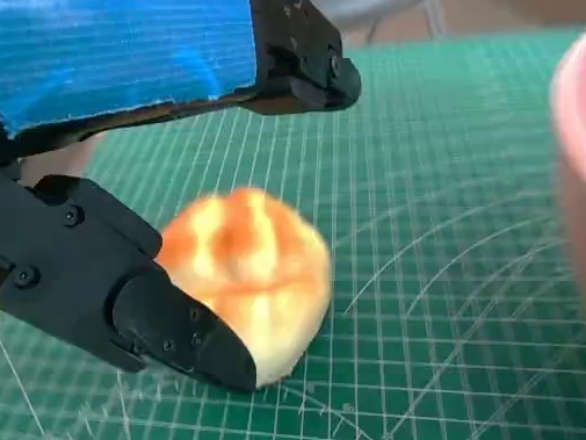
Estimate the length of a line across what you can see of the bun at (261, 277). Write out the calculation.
Physical size: about 7.1 cm
Edges: (198, 198), (311, 340)
Apparent size = sqrt((311 - 198)^2 + (340 - 198)^2) = 181 px
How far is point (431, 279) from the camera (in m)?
0.193
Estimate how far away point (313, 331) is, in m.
0.167
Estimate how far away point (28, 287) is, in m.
0.075
